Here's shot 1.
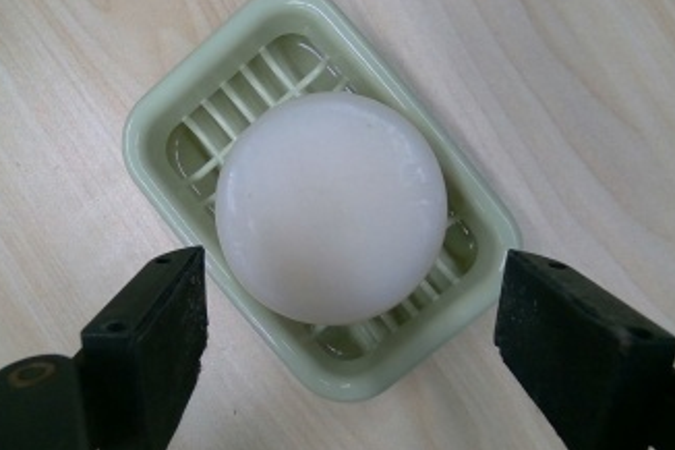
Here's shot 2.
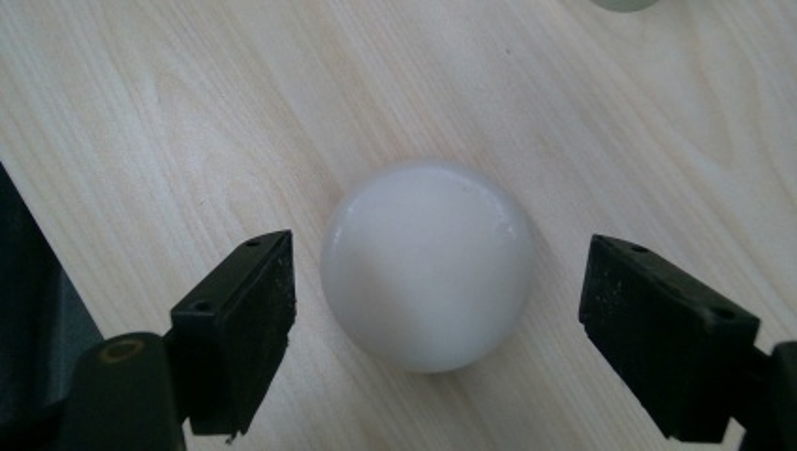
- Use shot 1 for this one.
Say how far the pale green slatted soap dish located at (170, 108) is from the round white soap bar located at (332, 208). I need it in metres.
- 0.067 metres
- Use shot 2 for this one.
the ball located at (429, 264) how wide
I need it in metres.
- 0.062 metres
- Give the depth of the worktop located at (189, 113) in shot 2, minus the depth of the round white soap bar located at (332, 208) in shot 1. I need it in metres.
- 0.039 metres
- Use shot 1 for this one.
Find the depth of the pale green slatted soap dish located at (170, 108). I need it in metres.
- 0.145 metres
